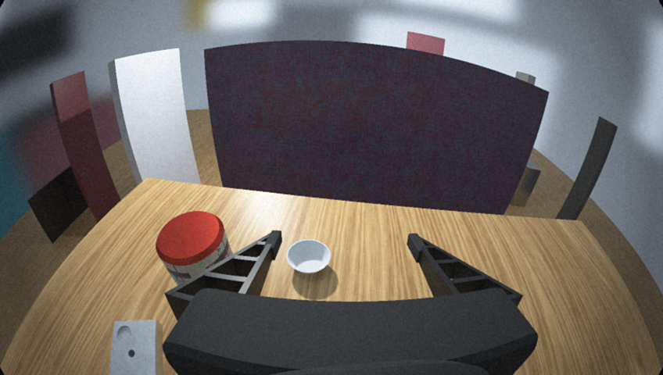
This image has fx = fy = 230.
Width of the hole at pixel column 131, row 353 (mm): 10
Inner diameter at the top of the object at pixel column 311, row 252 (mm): 55
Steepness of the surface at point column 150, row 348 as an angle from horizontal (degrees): 1
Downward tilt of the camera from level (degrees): 33
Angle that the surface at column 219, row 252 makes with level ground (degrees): 90
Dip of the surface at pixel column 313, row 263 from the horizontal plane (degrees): 0
